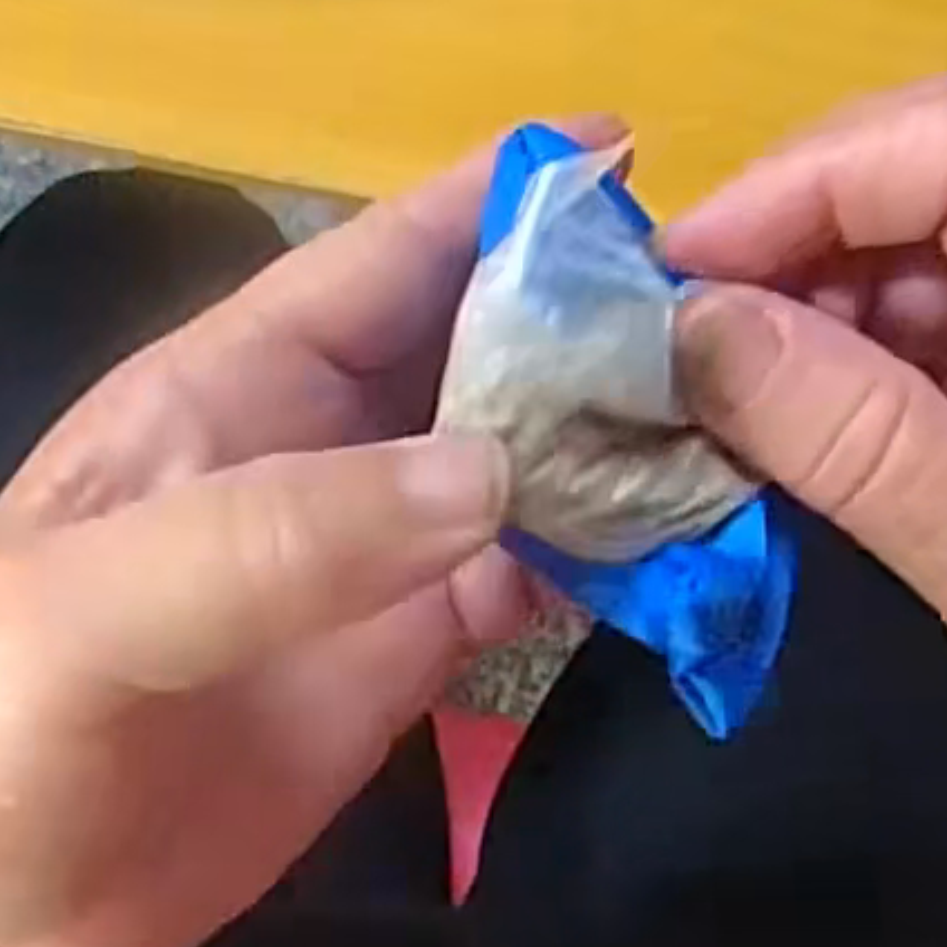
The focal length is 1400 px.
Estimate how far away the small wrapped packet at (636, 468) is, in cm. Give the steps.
Endpoints: (498, 148), (759, 706)
Actual span: about 8.2 cm
Span in pixels = sqrt((759 - 498)^2 + (706 - 148)^2) = 616 px
Depth = focal length * actual span / span in pixels = 1400 * 8.2 / 616 = 18.6 cm
